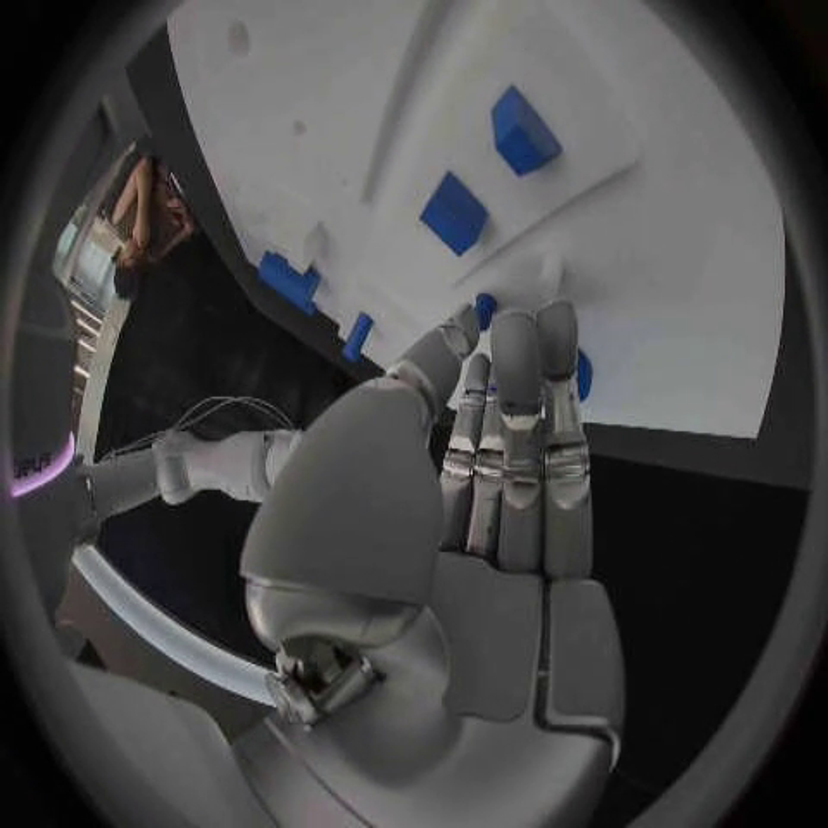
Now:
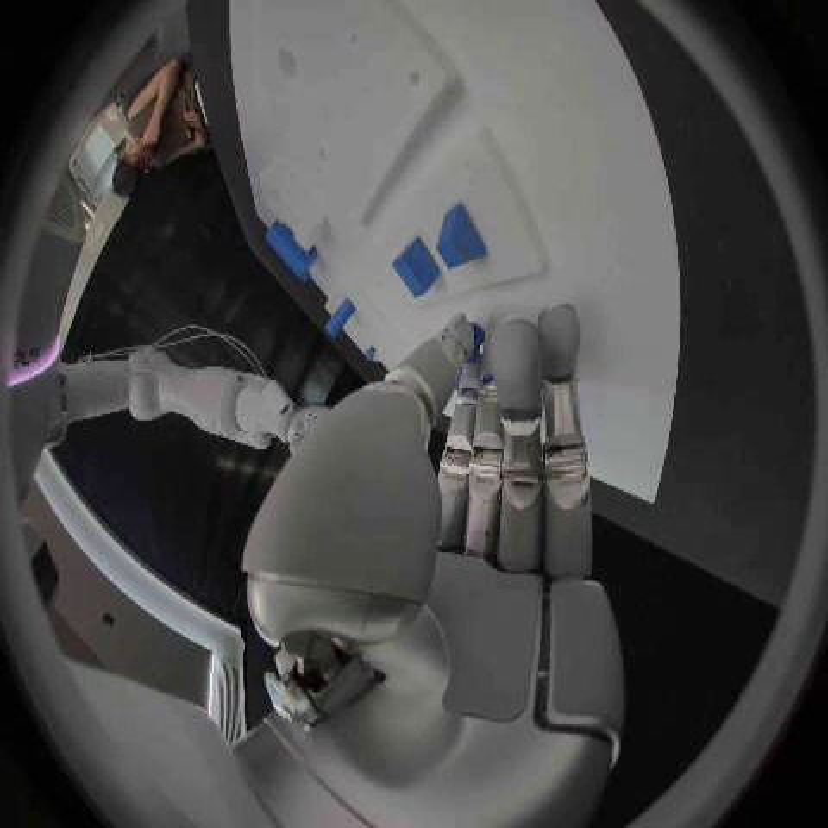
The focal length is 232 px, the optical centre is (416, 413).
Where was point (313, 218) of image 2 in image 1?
[303, 226]
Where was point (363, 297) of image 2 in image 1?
[379, 303]
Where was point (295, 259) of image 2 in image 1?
[295, 289]
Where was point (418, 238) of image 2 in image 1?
[448, 174]
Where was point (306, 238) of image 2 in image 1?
[301, 257]
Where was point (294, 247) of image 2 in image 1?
[290, 275]
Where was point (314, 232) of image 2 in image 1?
[308, 244]
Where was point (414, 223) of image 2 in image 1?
[439, 157]
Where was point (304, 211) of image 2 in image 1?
[292, 220]
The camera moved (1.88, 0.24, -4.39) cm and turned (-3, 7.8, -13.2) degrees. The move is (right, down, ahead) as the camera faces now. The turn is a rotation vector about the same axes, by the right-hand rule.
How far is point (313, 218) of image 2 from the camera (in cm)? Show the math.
Same point in image 1: (303, 226)
Lens distortion: too large to triangulate
Depth by eye ≈ 16.1 cm
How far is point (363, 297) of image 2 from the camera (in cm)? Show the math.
Same point in image 1: (379, 303)
Lens distortion: too large to triangulate
Depth by eye ≈ 22.6 cm
